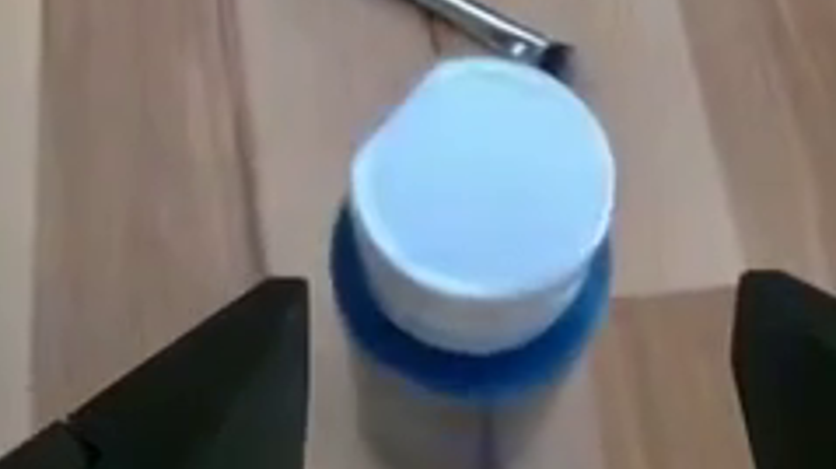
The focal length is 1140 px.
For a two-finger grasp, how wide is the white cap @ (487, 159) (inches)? 1.1 in
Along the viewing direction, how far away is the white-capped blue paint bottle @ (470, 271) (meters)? 0.108 m
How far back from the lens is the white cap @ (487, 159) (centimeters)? 11.2 cm
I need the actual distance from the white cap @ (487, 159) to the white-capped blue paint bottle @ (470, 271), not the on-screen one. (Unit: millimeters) 12 mm
